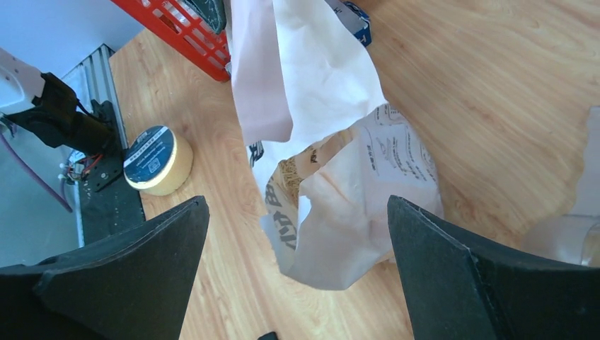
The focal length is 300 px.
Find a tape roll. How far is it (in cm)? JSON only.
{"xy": [159, 157], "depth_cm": 44.2}
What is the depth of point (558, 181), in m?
0.277
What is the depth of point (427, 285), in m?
0.103
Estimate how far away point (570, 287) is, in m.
0.049
